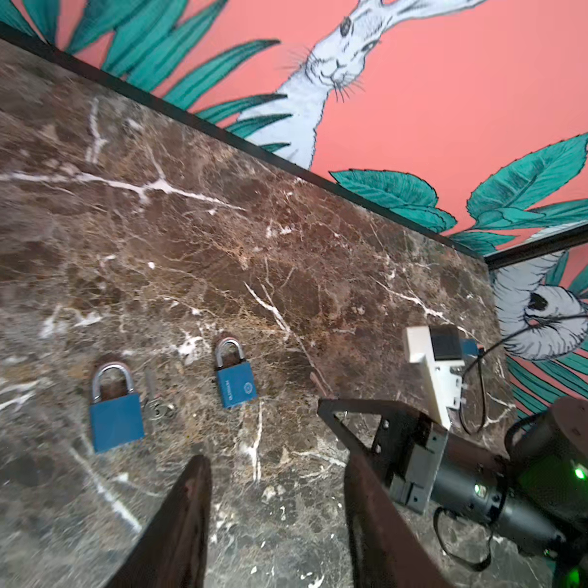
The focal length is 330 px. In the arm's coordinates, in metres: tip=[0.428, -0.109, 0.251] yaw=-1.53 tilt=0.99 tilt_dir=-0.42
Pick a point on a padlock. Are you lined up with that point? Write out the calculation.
Padlock: at (115, 415)
Where the gripper would land if it went straight down: (120, 444)
Error right in the image ≈ -0.006 m
Error up in the image ≈ 0.020 m
Image right, in the arm's axes = (cos(yaw), sin(yaw)) = (cos(-1.53), sin(-1.53)) = (0.041, -0.999)
Image up, in the arm's axes = (-sin(yaw), cos(yaw)) = (0.999, 0.041)
Move = error right · image right + error up · image up = -0.006 · (0.041, -0.999) + 0.020 · (0.999, 0.041) = (0.020, 0.007) m
Goal = tip + move = (0.428, -0.109) + (0.020, 0.007) = (0.448, -0.102) m
Length of the move = √(0.020² + 0.007²) = 0.021 m
Lined up (within 0.02 m)? 0.021 ≥ 0.02, so no
